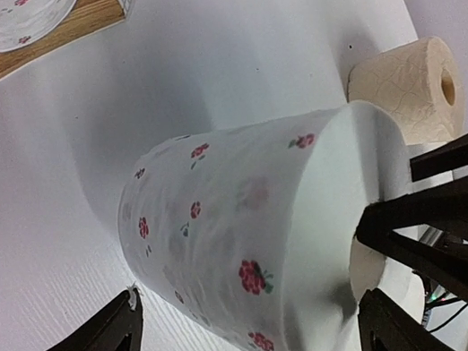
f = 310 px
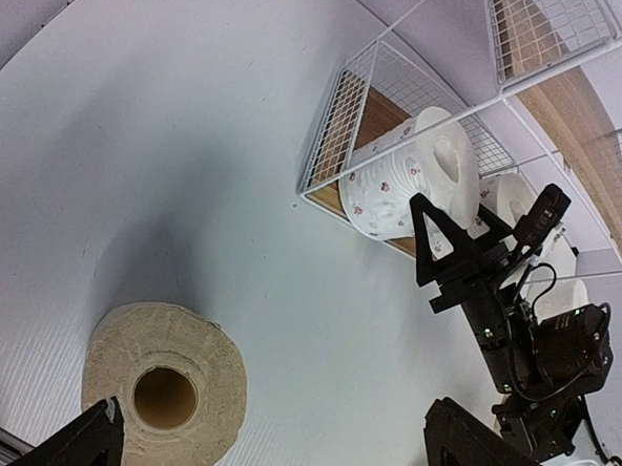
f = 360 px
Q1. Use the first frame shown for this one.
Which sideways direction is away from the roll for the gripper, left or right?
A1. left

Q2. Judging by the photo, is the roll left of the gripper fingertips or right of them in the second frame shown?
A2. left

